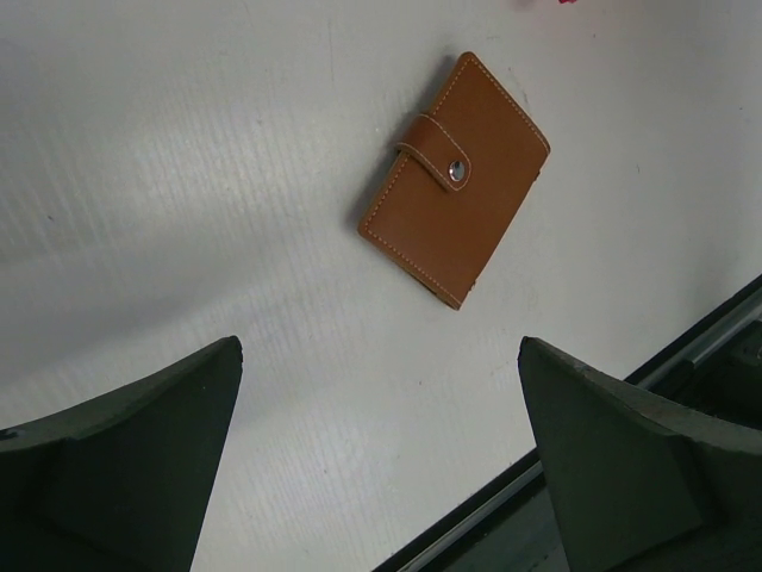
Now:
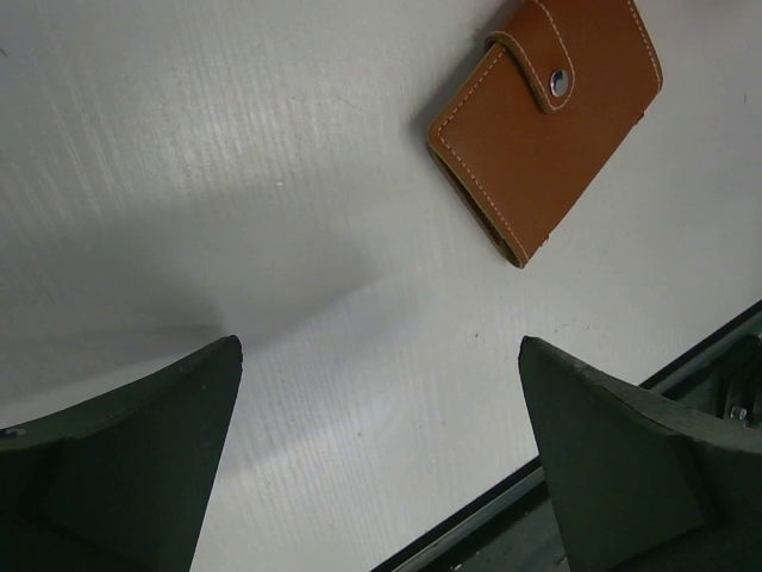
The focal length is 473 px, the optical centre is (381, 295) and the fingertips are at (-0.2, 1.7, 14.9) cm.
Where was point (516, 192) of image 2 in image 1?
[437, 257]
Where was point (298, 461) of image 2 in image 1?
[274, 497]
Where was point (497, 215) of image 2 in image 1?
[425, 276]
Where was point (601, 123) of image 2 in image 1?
[500, 192]
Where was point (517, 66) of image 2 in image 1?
[420, 165]
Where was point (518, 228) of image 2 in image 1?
[446, 282]
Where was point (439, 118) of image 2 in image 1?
[365, 215]
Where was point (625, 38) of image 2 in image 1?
[509, 124]
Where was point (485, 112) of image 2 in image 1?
[400, 203]
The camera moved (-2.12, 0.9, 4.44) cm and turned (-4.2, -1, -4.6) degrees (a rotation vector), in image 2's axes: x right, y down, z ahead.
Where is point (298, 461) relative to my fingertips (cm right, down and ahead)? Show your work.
Match in image 1: (274, 497)
Lens distortion: small
With the camera's turn undone = (274, 497) rotated by (4.2, 1, 4.6) degrees = (271, 448)
Disparity in x = 271 - 298 = -27 px
Pixels from centre = 271 - 381 = -110 px
Depth = (focal length * move right - pixels from centre * move ahead) / disparity = (473 * (-2.12) - (-110) * 4.44) / (-27) = (-1002.76 - (-488.4)) / (-27) = -514.36 / (-27) = 19.1 cm
Right of the camera = (x - centre x) * depth / focal length = (298 - 381) * 19.1 / 473 = -3.4 cm
Down from the camera = (y - centre y) * depth / focal length = (461 - 295) * 19.1 / 473 = 6.7 cm
Offset = (right, down, depth) - fingertips = (-3.4, 6.7, 19.1) - (-0.2, 1.7, 14.9) = (-3.2, 5.0, 4.2) cm
If I closed now, would that point be between the fingertips? no
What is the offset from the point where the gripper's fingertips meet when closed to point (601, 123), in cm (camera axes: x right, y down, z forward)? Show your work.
Match in image 1: (500, 192)
Lens distortion: small
With the camera's turn undone = (500, 192) rotated by (4.2, 1, 4.6) degrees = (521, 165)
Disparity in x = 521 - 601 = -80 px
Pixels from centre = 521 - 381 = 140 px
Depth = (focal length * move right - pixels from centre * move ahead) / disparity = (473 * (-2.12) - 140 * 4.44) / (-80) = (-1002.76 - 621.6) / (-80) = -1624.36 / (-80) = 20.3 cm
Right of the camera ≈ 9.5 cm
Down from the camera ≈ -7.5 cm
Offset = (right, down, depth) - fingertips = (9.5, -7.5, 20.3) - (-0.2, 1.7, 14.9) = (9.7, -9.2, 5.4) cm
If I closed now, would that point be between the fingertips? no
